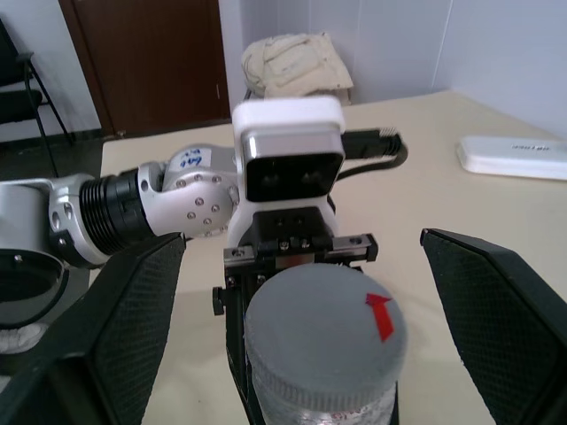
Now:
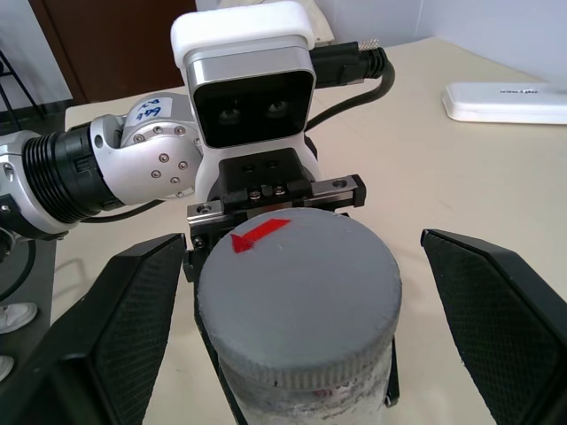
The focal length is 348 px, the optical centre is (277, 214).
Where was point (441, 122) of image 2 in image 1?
[455, 173]
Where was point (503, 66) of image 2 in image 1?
[516, 121]
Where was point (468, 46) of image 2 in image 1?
[482, 100]
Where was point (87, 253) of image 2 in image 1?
hidden
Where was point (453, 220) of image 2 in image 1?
hidden
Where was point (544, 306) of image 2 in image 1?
on the gripper
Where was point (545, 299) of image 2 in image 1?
on the gripper
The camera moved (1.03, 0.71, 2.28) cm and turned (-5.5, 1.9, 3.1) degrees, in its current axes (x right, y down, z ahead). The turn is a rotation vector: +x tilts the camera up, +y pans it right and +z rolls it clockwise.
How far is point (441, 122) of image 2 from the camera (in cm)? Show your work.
Same point in image 1: (455, 173)
Lens distortion: small
With the camera's turn undone = (455, 173) rotated by (5.5, -1.9, -3.1) degrees = (440, 130)
Parallax in y = 130 - 122 = 8 px, too small to triangulate
Estimated depth: about 50.1 cm
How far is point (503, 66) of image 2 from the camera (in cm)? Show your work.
Same point in image 1: (516, 121)
Lens distortion: too large to triangulate
Estimated depth: about 64.9 cm
